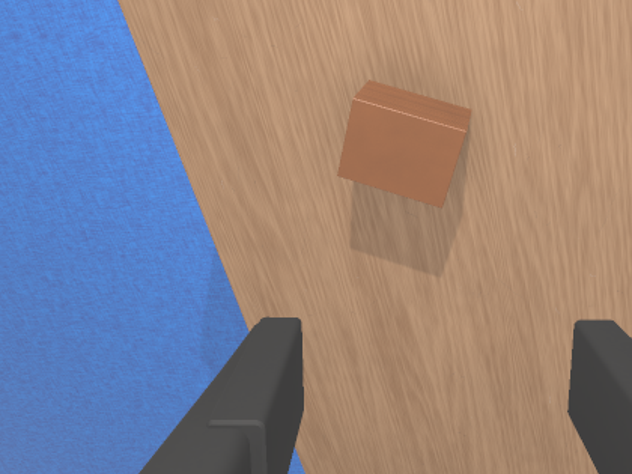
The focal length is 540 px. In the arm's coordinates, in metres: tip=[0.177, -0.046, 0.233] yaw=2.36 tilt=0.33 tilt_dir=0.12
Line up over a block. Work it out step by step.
Block: pixel (404, 142)
Going straight down, the gripper lands at: (491, 62)
Gap right in the image ≈ -0.048 m
Gap up in the image ≈ -0.044 m
Image right, in the arm's axes = (cos(yaw), sin(yaw)) = (cos(2.36), sin(2.36)) = (-0.710, 0.704)
Image up, in the arm's axes = (-sin(yaw), cos(yaw)) = (-0.704, -0.710)
Move = gap right × image right + gap up × image up = -0.048 × (-0.710, 0.704) + (-0.044) × (-0.704, -0.710) = (0.065, -0.003) m
New position = tip + move = (0.177, -0.046) + (0.065, -0.003) = (0.242, -0.049) m
Distance to move = √(0.065² + (-0.003)²) = 0.065 m
Lined up before the move (within 0.02 m)? 0.065 ≥ 0.02, so no
